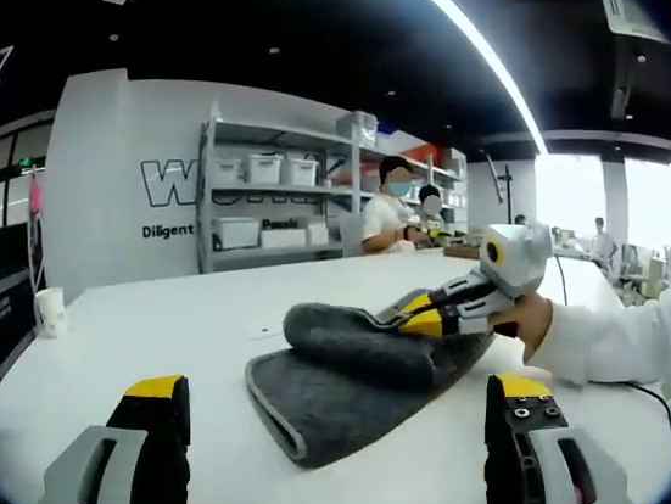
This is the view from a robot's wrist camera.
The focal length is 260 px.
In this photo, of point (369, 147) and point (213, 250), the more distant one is point (369, 147).
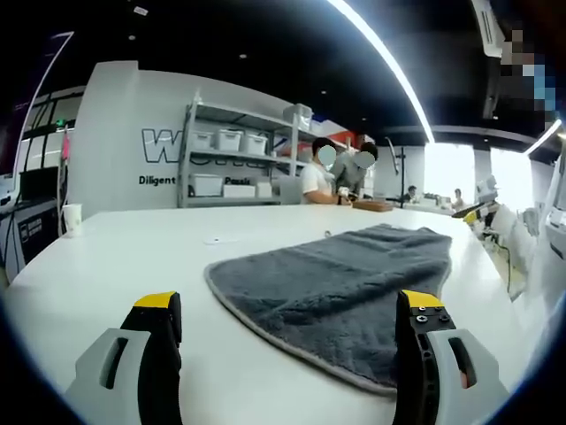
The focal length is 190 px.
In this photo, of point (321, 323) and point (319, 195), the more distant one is point (319, 195).
